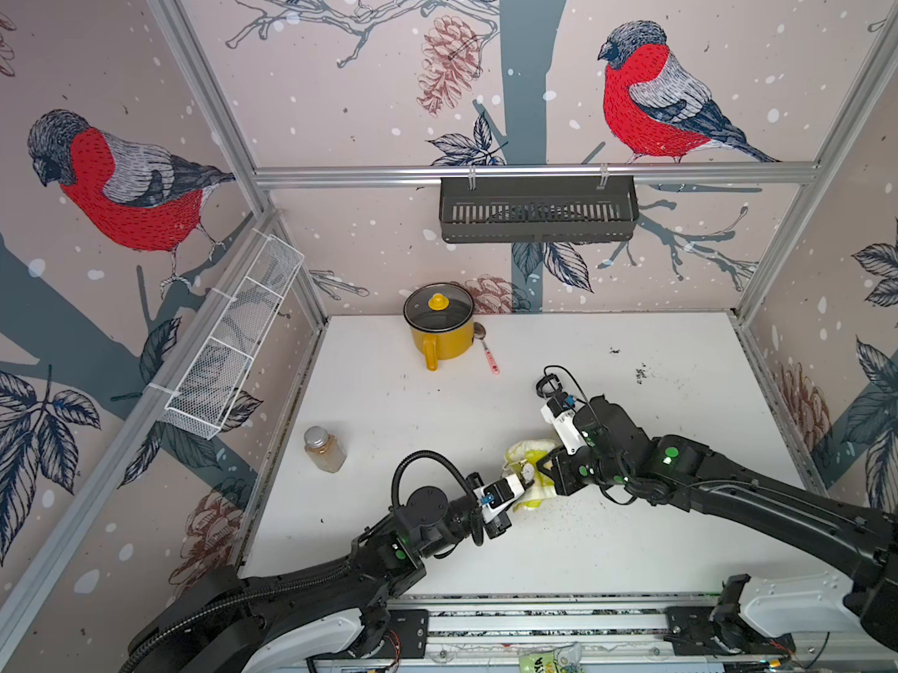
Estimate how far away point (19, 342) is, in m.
0.523
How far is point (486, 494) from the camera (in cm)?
62.3
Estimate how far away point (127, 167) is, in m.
0.669
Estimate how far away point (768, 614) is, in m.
0.605
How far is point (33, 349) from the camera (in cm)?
53.4
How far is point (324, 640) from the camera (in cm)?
58.0
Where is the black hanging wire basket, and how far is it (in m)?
(602, 208), 0.953 m
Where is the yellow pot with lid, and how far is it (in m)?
(440, 324), 1.050 m
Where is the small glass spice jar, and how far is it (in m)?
(324, 448), 0.881 m
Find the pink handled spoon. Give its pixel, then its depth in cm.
(480, 330), 118.5 cm
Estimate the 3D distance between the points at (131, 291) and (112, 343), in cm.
9.2
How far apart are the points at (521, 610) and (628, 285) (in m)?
0.821
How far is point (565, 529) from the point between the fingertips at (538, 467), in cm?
18.7
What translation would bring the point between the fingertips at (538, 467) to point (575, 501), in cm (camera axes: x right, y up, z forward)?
8.4, -10.3, 13.4
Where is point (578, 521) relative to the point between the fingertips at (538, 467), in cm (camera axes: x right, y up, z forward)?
8.7, -13.6, 11.2
